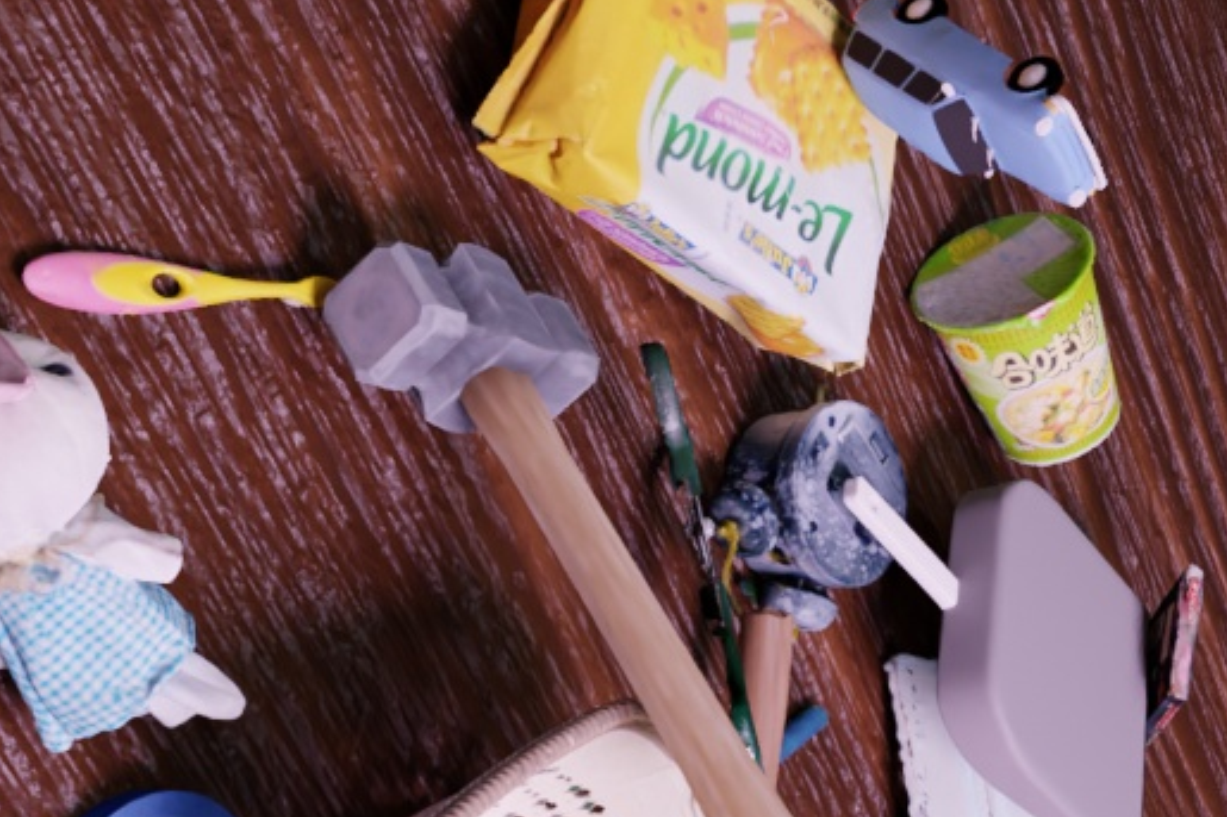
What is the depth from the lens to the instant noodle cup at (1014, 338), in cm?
115.9
